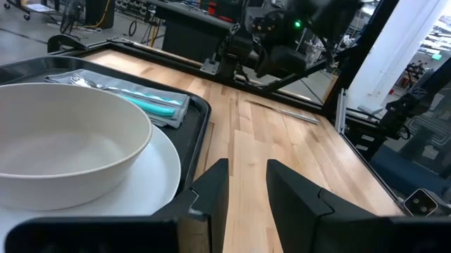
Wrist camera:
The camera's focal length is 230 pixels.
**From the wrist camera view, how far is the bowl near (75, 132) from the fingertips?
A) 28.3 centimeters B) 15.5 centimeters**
A)

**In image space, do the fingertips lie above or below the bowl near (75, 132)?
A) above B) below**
B)

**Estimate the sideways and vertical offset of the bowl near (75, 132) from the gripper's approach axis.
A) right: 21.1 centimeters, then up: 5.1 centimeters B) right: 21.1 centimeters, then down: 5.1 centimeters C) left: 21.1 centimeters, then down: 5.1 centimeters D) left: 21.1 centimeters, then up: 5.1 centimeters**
C)

